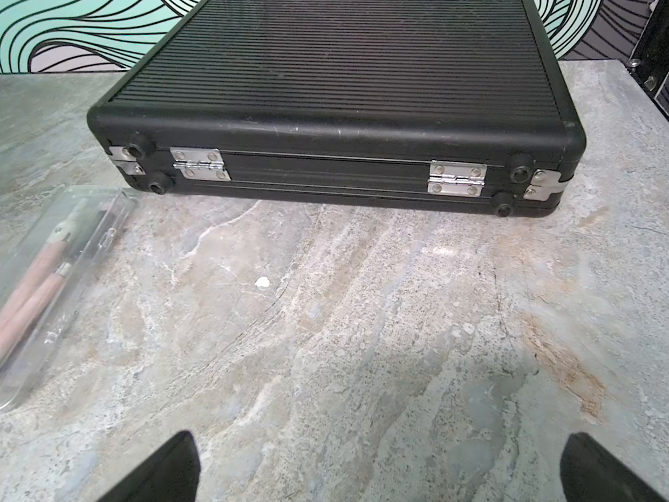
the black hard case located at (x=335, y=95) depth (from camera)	0.235 m.
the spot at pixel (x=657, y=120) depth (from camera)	0.293 m.
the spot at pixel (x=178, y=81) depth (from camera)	0.261 m.
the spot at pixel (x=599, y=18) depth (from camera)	0.354 m.
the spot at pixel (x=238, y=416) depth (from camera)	0.182 m.
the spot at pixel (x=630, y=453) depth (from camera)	0.150 m.
